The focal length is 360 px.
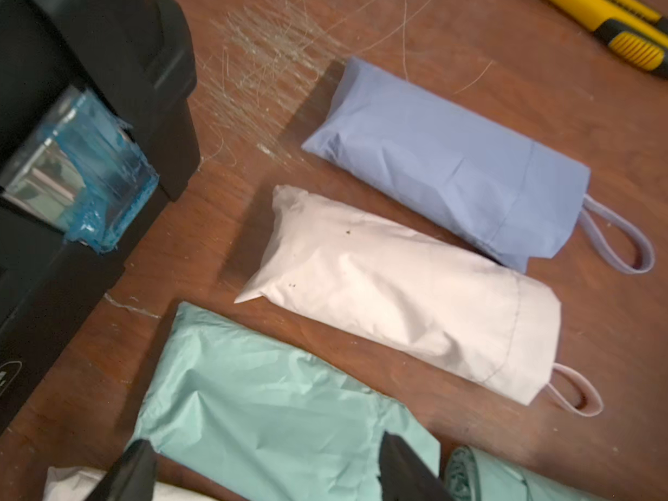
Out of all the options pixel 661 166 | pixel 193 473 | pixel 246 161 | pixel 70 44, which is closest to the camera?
pixel 70 44

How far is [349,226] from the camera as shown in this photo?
0.751 feet

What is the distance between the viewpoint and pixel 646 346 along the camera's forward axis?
11.25 inches

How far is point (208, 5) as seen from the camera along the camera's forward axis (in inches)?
11.61

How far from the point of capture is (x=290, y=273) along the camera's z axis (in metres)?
0.218

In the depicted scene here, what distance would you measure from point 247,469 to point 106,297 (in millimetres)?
141

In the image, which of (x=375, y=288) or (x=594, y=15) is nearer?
(x=375, y=288)

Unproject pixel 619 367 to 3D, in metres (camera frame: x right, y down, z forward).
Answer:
(0.183, 0.071, 0.279)

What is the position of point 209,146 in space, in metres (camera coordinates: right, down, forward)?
(-0.097, -0.075, 0.267)

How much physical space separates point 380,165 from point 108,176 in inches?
6.67

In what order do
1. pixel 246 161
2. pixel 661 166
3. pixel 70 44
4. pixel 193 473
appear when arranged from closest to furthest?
pixel 70 44, pixel 193 473, pixel 246 161, pixel 661 166

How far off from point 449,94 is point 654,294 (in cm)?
19.4

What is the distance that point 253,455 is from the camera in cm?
21.0

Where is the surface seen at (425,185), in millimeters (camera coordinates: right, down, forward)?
(57, -40, 252)

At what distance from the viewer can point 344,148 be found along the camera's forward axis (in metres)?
0.250

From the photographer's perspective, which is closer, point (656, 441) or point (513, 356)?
point (513, 356)

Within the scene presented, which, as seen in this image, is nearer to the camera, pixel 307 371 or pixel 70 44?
pixel 70 44

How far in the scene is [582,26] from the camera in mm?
347

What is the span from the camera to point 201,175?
0.856ft

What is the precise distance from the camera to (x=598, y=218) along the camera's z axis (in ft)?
1.002

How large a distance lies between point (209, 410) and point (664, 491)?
0.281 metres

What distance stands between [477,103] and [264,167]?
0.583 feet

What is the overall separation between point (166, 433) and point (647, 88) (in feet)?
1.429
